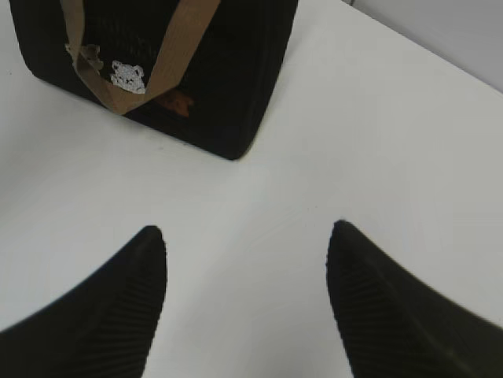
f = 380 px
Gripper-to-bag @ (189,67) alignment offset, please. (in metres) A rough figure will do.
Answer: 0.05 m left, then 0.02 m up
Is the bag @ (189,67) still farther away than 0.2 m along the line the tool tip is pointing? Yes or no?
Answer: yes
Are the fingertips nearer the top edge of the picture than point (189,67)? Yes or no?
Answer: no
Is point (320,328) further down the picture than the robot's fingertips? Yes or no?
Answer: yes
